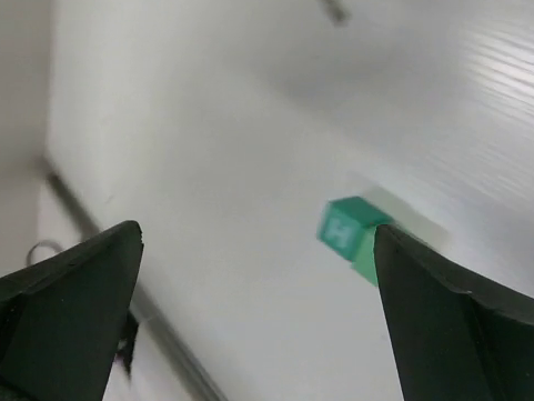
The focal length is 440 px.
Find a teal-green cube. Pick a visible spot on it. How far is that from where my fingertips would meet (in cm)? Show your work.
Where the fingertips would meet: at (255, 232), depth ≈ 14.9 cm
Teal-green cube: at (350, 216), depth ≈ 27.1 cm
Forward = object depth - fingertip depth = 27.1 - 14.9 = 12.2 cm
Right of the fingertips ≈ 5.4 cm
Down from the fingertips ≈ 0.5 cm
Distance = sqrt(forward^2 + right^2 + down^2) = sqrt(12.2^2 + 5.4^2 + 0.5^2) = 13.4 cm
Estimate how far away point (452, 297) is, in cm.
8.4
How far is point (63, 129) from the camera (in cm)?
70.5
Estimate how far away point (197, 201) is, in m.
0.443
